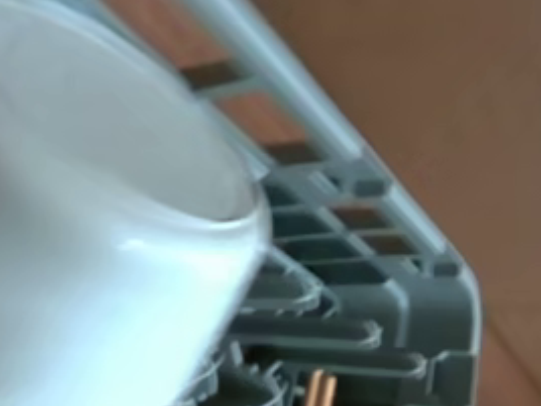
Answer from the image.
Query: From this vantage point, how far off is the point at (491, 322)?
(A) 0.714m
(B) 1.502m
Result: A
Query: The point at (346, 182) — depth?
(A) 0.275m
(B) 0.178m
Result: A
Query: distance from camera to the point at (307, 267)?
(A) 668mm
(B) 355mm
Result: B
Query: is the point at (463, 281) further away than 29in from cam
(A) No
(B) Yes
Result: A
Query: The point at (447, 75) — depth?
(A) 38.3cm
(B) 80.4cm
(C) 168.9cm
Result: A
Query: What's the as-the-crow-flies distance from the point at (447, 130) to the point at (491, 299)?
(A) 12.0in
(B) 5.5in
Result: A
